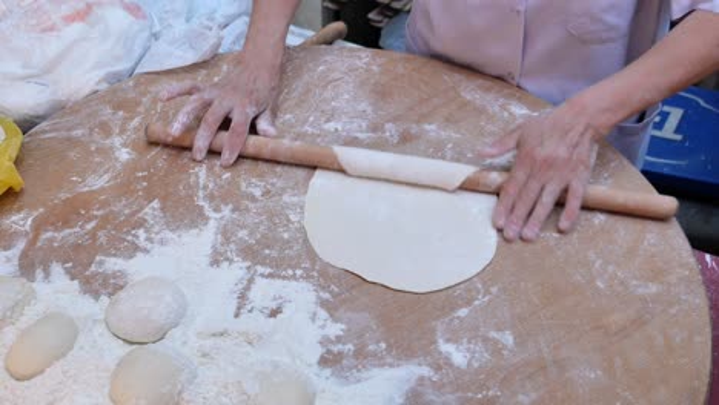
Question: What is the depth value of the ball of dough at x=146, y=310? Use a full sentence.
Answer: From the viewpoint of this photo, the ball of dough at x=146, y=310 is 1.07 m away.

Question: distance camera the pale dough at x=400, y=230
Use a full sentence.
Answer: The range from the camera to the pale dough at x=400, y=230 is 1.17 m.

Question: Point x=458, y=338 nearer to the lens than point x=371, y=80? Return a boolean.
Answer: True

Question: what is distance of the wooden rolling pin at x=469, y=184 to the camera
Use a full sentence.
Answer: Looking through the camera, the wooden rolling pin at x=469, y=184 is about 1.21 m away.

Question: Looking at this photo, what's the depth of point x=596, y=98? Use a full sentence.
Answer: In this image, the depth of point x=596, y=98 is roughly 1.21 m.

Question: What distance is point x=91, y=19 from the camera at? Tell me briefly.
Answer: The depth of point x=91, y=19 is 1.45 m.

